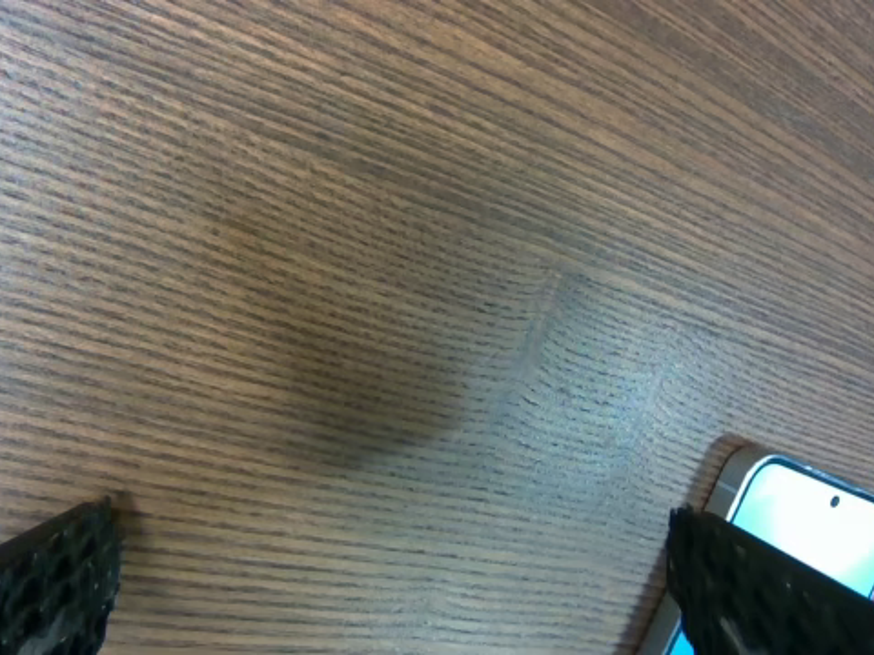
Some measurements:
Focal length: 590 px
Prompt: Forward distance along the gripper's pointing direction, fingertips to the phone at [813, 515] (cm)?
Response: 4.7cm.

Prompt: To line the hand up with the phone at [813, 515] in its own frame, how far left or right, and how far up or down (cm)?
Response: Right: 10.9cm, down: 4.0cm.

